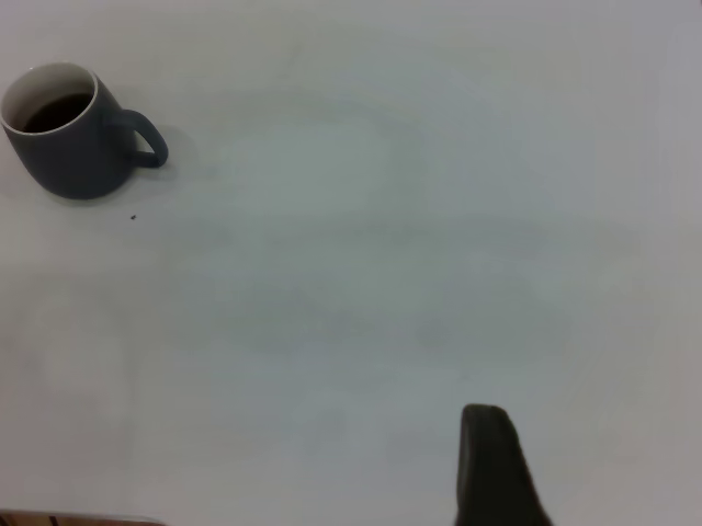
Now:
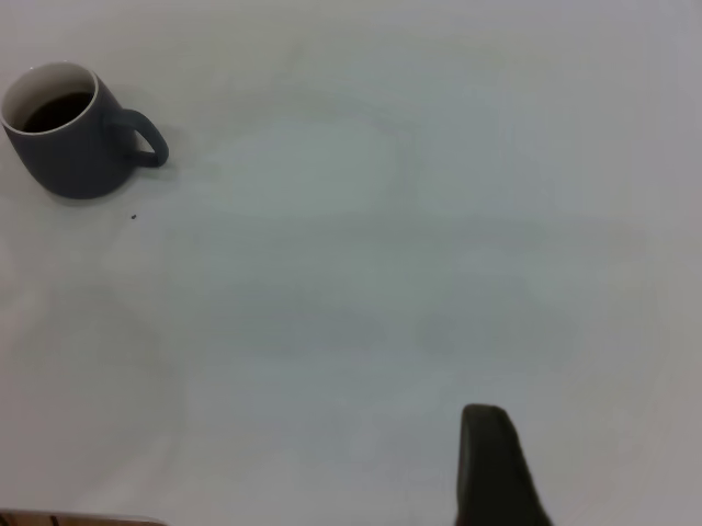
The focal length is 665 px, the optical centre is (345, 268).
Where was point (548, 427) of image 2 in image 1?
[547, 428]
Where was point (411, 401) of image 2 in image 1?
[410, 401]
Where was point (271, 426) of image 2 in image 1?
[270, 426]
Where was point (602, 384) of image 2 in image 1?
[601, 384]
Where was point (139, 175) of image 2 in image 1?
[139, 176]
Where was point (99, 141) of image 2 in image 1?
[98, 142]
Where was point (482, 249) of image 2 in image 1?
[480, 250]
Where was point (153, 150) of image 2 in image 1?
[152, 150]
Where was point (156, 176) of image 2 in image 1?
[155, 177]
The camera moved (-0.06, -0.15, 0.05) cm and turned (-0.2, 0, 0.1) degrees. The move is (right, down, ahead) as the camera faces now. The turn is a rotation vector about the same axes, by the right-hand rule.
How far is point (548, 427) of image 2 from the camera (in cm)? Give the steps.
Match in image 1: (547, 428)
Lens distortion: small
Corrected for the turn = (547, 428) rotated by (0.2, 0, -0.1) degrees = (547, 425)
Disparity in y = 425 − 427 = -2 px, too small to triangulate
Estimated depth ≈ 47.8 cm
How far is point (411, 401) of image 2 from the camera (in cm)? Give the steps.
Match in image 1: (410, 401)
Lens distortion: small
Corrected for the turn = (410, 401) rotated by (0.2, 0, -0.1) degrees = (410, 398)
Disparity in y = 398 − 401 = -3 px, too small to triangulate
Estimated depth ≈ 49.0 cm
